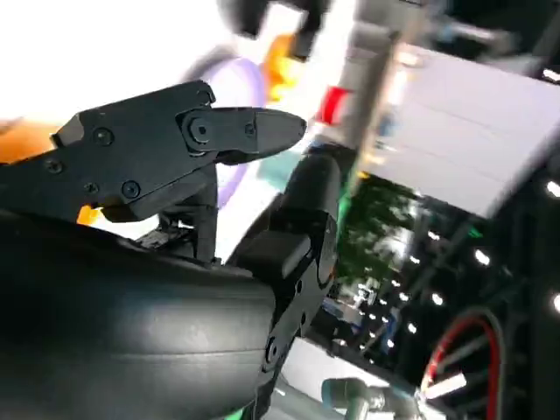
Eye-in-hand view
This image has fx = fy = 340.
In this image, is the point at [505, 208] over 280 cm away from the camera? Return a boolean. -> True
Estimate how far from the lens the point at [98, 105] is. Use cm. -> Roughly 23.1 cm from the viewpoint.
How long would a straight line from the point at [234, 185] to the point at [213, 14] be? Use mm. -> It's about 213 mm.
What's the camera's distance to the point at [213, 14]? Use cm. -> Approximately 31.2 cm.
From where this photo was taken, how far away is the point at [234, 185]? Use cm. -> Estimated at 46.9 cm.
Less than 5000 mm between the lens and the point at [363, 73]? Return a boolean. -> True
